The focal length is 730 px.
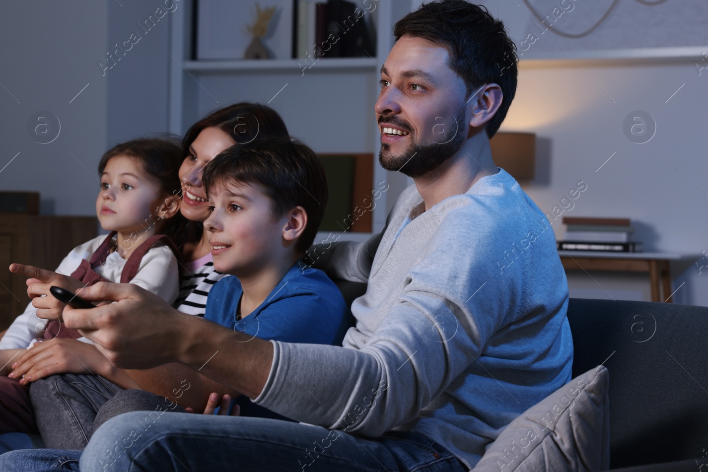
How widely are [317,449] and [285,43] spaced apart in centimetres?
290

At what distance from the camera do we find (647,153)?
11.6ft

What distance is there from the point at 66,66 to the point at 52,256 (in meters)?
0.80

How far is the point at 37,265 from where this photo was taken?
8.80 feet

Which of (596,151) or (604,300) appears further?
(596,151)

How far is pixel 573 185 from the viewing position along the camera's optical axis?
3.64m

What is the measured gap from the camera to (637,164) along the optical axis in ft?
11.6

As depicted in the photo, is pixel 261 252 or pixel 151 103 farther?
pixel 151 103

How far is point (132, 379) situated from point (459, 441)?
64 centimetres

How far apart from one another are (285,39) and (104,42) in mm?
933

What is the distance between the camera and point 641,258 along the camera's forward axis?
323 centimetres

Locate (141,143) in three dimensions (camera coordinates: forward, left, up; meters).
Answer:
(1.83, 0.54, 0.23)

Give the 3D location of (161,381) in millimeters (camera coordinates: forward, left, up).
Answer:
(1257, 334, -253)

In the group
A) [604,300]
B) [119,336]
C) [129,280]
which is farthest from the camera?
[129,280]

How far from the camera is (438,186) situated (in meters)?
1.28

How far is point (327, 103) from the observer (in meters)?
3.65

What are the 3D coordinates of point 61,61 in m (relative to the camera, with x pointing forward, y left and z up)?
(2.95, 1.20, 0.71)

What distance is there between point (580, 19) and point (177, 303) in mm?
2628

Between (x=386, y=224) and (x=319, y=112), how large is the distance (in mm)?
2147

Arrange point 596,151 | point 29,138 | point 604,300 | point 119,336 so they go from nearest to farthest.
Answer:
point 119,336 → point 604,300 → point 29,138 → point 596,151

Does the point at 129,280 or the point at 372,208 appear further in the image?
the point at 372,208

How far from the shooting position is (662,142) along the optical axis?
3.50 m

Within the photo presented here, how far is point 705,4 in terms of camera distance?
3327 millimetres
